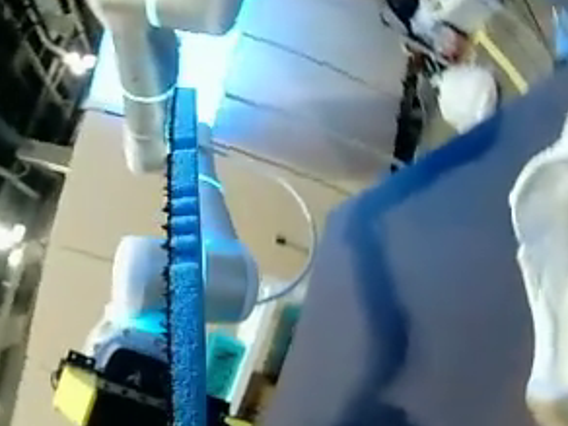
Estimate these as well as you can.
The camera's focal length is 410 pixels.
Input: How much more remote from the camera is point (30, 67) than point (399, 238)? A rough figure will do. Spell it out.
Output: five hundred two centimetres
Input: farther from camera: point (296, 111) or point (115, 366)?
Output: point (296, 111)
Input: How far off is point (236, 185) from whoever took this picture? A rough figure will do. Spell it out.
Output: two hundred twenty-six centimetres
